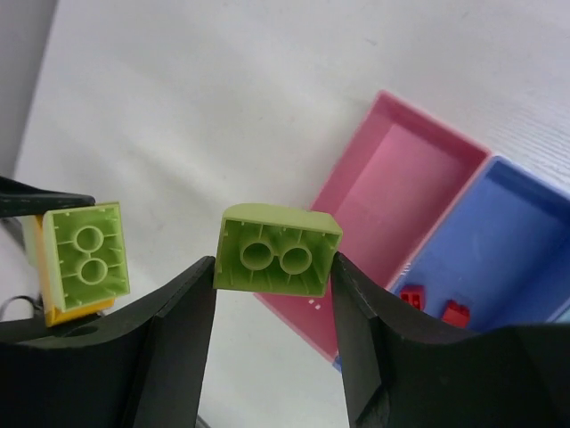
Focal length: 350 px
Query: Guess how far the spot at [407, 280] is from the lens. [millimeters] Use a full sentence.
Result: Relative to the camera, the spot at [407, 280] sits at a depth of 281 mm.
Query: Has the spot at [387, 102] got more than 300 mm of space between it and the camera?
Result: No.
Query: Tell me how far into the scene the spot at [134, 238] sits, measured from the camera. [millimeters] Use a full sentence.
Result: The spot at [134, 238] is at a depth of 429 mm.
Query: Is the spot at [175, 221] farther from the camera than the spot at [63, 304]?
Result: Yes.
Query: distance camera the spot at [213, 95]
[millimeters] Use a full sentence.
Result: In camera coordinates, the spot at [213, 95] has a depth of 354 mm.
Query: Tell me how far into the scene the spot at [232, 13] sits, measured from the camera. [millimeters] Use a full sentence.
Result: The distance from the camera to the spot at [232, 13] is 334 mm.
